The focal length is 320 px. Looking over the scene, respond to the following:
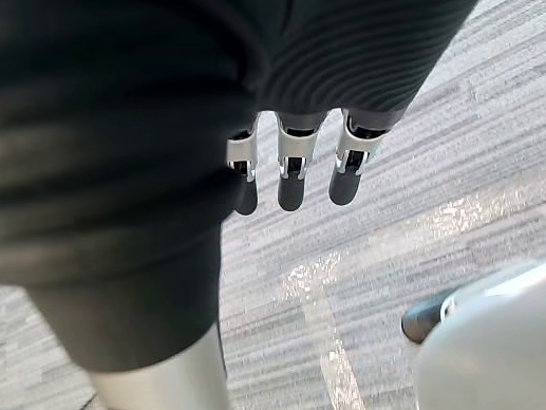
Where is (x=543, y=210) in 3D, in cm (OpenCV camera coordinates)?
(41.8, 1.0, 49.7)

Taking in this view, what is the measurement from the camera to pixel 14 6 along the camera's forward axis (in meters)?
0.04

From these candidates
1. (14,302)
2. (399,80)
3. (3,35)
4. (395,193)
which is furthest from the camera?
(14,302)

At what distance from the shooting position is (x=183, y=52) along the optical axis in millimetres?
48

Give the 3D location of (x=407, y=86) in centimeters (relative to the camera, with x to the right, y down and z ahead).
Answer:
(3.8, -3.4, 9.5)

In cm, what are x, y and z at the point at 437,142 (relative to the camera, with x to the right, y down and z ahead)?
(29.5, -11.1, 58.6)

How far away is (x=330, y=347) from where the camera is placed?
564 millimetres

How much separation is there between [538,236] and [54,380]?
3.751ft

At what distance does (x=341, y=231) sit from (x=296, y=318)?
189mm

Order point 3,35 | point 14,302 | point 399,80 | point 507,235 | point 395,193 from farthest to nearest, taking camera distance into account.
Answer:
point 14,302
point 395,193
point 507,235
point 399,80
point 3,35

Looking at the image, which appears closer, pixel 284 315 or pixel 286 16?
pixel 286 16

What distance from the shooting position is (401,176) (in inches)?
23.28

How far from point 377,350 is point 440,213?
10.15 inches

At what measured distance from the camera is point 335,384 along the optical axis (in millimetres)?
545

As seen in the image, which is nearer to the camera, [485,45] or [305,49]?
[305,49]

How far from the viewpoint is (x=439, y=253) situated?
53.4 cm

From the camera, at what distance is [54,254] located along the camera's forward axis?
0.158 feet

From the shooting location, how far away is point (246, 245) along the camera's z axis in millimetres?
687

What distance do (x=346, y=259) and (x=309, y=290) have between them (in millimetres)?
92

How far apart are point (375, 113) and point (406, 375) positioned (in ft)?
1.75

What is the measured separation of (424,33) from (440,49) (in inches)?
0.60

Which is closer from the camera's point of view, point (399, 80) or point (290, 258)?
point (399, 80)

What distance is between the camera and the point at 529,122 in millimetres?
546
